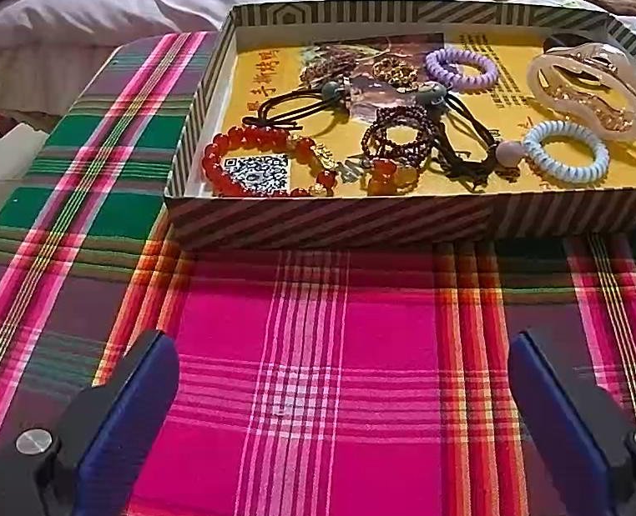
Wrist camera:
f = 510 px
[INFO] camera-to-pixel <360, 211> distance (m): 0.221
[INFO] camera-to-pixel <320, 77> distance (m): 0.341
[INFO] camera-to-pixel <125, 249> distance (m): 0.249
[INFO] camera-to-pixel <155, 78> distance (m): 0.363
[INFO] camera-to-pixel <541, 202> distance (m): 0.216
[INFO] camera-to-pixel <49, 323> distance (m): 0.218
